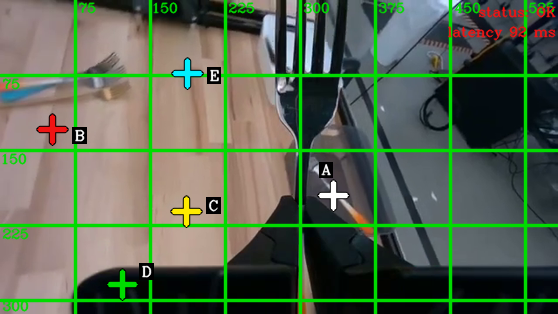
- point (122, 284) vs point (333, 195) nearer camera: point (122, 284)
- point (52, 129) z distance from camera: 0.408 m
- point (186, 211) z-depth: 0.418 m
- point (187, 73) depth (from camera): 0.544 m
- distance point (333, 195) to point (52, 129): 0.446 m
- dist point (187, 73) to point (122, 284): 0.561 m
